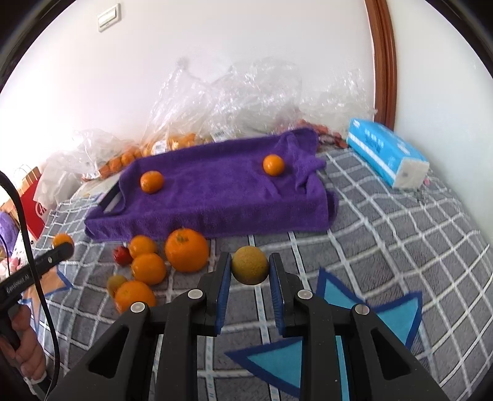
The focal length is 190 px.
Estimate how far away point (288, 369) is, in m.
0.093
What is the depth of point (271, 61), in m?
0.230
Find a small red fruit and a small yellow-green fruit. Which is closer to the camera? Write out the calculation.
Small red fruit: pixel (122, 254), depth ≈ 17.8 cm
Small yellow-green fruit: pixel (250, 265), depth ≈ 10.4 cm
Comparison: 10.4 < 17.8
Answer: small yellow-green fruit
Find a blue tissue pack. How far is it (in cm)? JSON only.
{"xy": [385, 153], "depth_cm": 22.4}
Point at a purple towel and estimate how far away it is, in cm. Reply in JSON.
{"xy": [216, 191], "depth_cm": 26.6}
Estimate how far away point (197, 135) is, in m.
0.376
